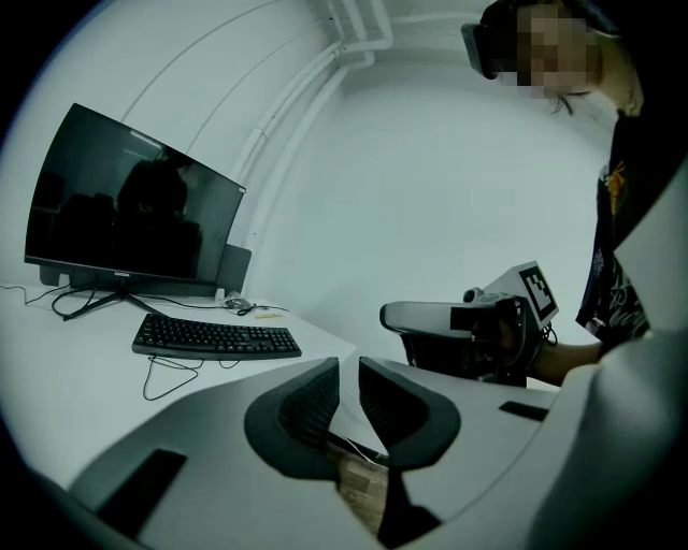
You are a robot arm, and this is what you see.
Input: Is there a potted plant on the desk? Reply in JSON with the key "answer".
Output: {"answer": "no"}
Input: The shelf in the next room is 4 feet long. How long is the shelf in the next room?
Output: The shelf in the next room is 4 feet long.
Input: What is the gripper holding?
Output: The gripper isn't holding anything.
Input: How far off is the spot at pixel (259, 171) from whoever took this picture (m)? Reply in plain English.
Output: 0.723 m, roughly.
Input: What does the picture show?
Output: A fisheye view past two dark gripper jaws shows a white desk with a black monitor and keyboard, and a person on the right whose face is blurred holding a device with a black-and-white marker.
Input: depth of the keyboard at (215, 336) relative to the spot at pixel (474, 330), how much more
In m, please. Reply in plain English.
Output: My estimate is 0.233 m.
